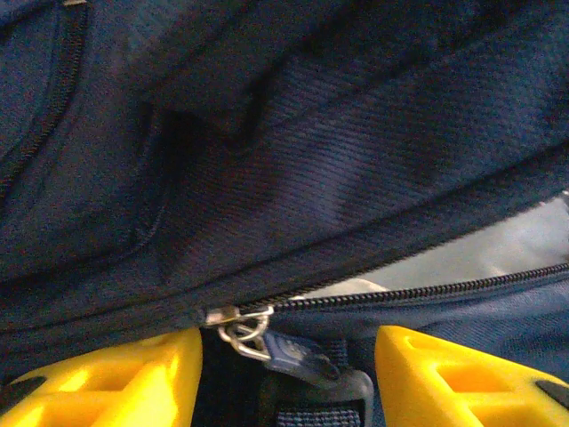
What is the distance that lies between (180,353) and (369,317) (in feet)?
0.174

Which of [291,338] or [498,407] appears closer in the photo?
[498,407]

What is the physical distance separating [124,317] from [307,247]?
0.130ft

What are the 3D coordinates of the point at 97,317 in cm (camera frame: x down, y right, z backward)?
(2.0, -3.7, -6.9)

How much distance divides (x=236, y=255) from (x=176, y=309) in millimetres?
17

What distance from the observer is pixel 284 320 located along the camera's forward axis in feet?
0.315

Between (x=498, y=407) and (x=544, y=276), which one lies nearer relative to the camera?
(x=498, y=407)

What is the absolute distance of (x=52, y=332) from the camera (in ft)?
0.230

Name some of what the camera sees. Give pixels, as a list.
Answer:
- metal zip slider [236, 318]

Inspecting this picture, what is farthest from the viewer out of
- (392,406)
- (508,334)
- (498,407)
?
(508,334)

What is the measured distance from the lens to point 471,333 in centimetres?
11.2

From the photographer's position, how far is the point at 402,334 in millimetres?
83

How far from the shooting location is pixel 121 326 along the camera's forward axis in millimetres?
71

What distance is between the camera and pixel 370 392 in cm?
9.4

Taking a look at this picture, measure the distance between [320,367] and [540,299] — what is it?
0.277 feet

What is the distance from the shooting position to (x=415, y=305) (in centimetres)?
10.4

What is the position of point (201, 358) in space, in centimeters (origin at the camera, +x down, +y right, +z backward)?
(3.7, -2.1, -8.9)

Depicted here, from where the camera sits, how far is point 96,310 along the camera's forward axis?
6.9 centimetres
